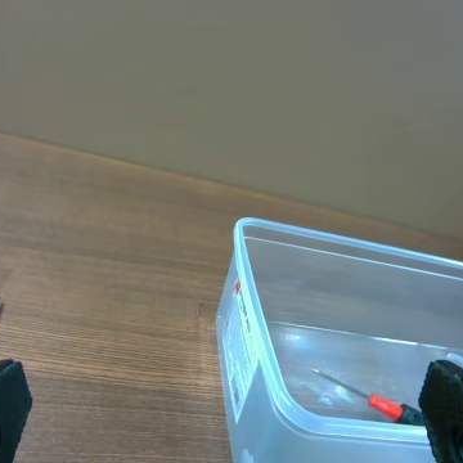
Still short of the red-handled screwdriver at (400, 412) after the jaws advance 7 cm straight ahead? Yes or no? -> yes
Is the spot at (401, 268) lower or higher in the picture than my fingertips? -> higher
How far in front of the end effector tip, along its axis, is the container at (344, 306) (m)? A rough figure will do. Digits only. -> 0.25
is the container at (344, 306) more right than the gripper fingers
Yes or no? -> yes
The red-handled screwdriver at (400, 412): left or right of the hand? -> right
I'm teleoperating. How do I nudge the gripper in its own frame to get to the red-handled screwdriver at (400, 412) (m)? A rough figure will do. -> 0.14 to the right, 0.20 down, 0.16 forward
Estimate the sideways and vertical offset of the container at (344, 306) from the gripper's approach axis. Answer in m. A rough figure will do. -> 0.11 to the right, 0.16 down
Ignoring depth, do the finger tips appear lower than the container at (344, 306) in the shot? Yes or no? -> yes
